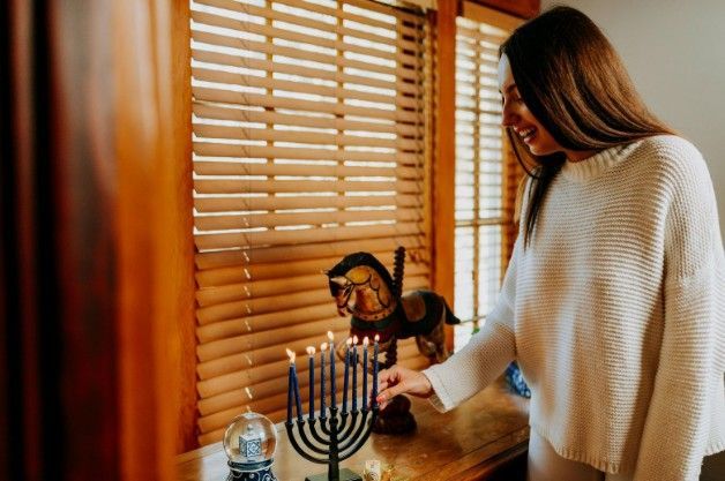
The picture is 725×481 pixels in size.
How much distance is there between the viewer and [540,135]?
1.25 m

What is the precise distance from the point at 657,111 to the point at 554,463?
57.4 inches

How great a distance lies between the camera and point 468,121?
2.16m

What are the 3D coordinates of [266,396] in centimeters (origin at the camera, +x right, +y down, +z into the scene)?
(-26, 41, 158)

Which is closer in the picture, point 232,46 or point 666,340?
point 666,340

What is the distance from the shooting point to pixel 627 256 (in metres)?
1.14

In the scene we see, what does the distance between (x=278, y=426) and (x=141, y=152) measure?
1.39 metres

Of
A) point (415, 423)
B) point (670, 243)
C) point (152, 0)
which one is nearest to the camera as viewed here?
point (152, 0)

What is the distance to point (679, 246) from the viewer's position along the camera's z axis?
1082 mm

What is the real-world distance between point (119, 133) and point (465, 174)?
1981mm

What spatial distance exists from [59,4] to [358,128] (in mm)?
1468

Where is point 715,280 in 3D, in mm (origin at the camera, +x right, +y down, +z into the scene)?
(646, 74, 1095)

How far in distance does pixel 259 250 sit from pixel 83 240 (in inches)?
49.5

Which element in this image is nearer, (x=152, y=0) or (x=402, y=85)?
(x=152, y=0)

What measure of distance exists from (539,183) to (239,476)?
91 centimetres

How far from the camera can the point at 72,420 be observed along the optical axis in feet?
1.00

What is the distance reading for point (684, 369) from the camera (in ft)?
3.51

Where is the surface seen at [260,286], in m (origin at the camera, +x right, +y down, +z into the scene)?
(-0.27, 0.12, 1.56)

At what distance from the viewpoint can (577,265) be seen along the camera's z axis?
1.23 m

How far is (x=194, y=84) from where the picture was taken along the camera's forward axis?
56.2 inches

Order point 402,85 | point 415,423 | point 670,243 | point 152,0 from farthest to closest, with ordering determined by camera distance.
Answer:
1. point 402,85
2. point 415,423
3. point 670,243
4. point 152,0

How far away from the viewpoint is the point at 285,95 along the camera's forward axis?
1.64m

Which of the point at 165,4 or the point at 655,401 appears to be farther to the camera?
the point at 655,401
